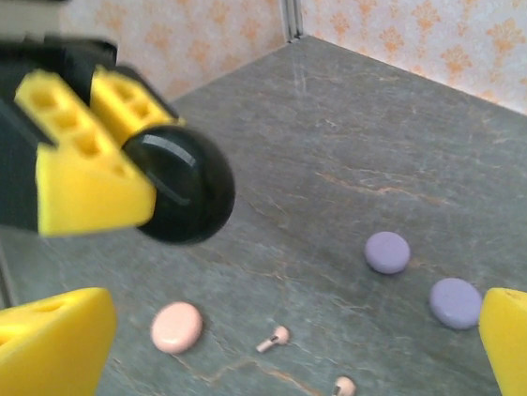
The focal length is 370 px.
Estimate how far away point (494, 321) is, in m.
0.088
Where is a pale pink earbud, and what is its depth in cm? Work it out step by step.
Pixel: (280, 335)
Endpoints: (263, 352), (287, 330)
Apparent span = √((287 − 263)² + (352 − 330)²) = 33 px
Physical span ≈ 3.2 cm
Depth = focal length × physical span / apparent span = 370 × 3.2 / 33 = 35.9 cm
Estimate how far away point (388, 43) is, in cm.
74.3
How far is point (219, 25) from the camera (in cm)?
80.6
